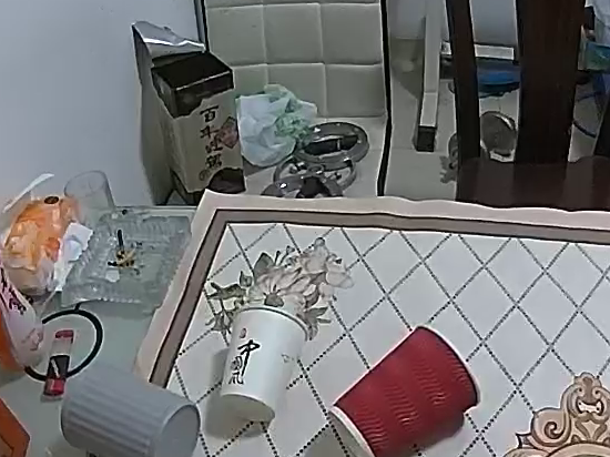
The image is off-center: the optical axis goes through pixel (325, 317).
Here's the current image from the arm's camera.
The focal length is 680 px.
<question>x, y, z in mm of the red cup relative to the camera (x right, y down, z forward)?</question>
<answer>(69, 56, 550)</answer>
